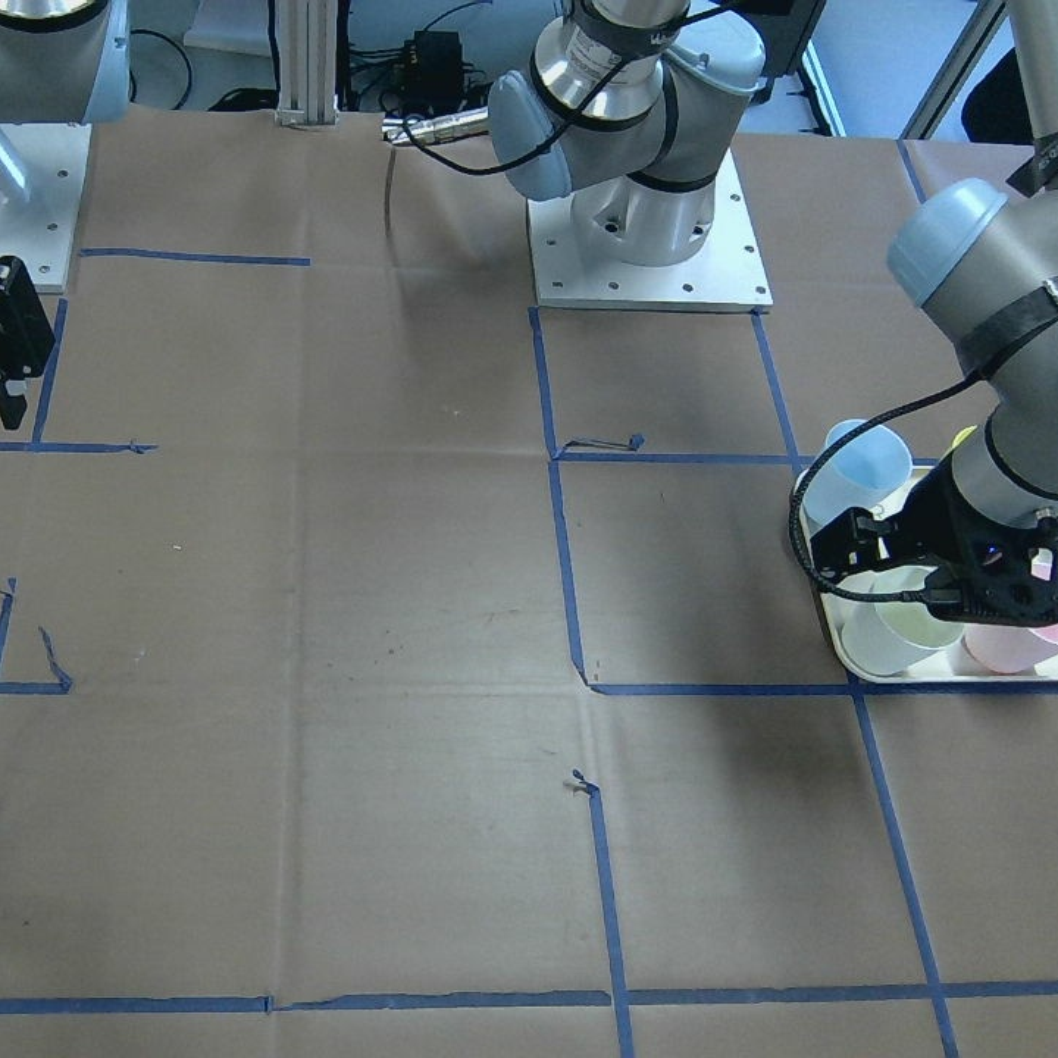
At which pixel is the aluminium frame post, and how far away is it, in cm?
(306, 28), 108.5 cm
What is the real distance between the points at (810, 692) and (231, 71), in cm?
195.7
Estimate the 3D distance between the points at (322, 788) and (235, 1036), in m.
0.186
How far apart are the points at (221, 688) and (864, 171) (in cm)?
97.3
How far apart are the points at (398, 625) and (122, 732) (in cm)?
24.7
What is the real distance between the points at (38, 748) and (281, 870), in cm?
22.0
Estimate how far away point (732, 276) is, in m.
1.094
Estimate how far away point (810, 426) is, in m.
1.009
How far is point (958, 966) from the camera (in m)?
0.769
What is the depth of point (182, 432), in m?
0.981
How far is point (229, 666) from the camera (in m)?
0.863
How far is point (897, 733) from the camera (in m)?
0.863
